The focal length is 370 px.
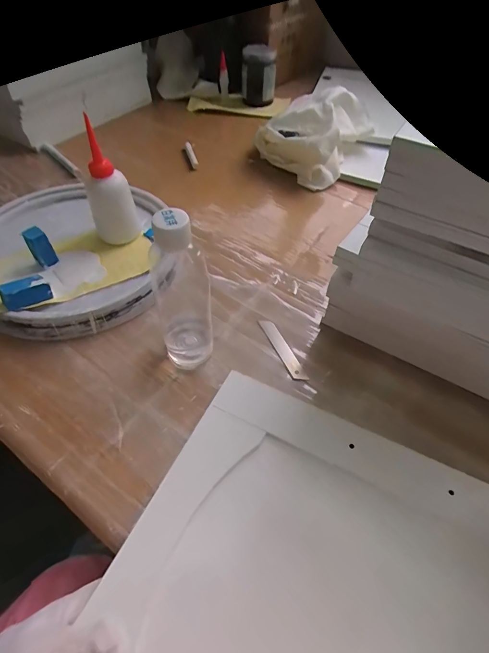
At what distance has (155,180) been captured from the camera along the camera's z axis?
0.91m

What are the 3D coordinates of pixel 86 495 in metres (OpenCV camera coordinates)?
(-0.149, 0.158, 0.348)

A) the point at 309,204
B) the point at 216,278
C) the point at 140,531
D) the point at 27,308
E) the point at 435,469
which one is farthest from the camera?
the point at 309,204

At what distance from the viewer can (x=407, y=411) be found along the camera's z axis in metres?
0.41

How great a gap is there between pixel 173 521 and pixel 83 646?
0.10m

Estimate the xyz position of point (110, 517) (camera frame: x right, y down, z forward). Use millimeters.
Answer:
(-124, 176, 343)

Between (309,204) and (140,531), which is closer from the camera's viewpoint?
(140,531)

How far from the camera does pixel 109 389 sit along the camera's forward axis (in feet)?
1.35

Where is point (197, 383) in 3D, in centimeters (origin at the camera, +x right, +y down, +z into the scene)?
(-5.5, 6.6, 42.8)

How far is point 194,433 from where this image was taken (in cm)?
37.5

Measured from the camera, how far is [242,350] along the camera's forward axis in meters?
0.46

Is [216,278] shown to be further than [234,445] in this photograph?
Yes

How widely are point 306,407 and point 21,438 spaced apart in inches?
11.68

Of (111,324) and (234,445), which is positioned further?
(111,324)

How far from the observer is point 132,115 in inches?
35.03

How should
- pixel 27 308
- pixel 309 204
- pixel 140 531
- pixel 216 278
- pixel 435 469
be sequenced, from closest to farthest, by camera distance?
pixel 140 531, pixel 435 469, pixel 27 308, pixel 216 278, pixel 309 204

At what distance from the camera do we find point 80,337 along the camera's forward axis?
46.2 cm

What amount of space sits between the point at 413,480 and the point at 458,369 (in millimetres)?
157

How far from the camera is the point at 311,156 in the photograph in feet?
2.18

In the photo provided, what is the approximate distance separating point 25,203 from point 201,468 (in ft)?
1.53

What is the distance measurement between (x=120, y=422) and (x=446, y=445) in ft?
1.14

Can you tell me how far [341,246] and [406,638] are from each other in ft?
1.10

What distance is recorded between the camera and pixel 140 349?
463 millimetres
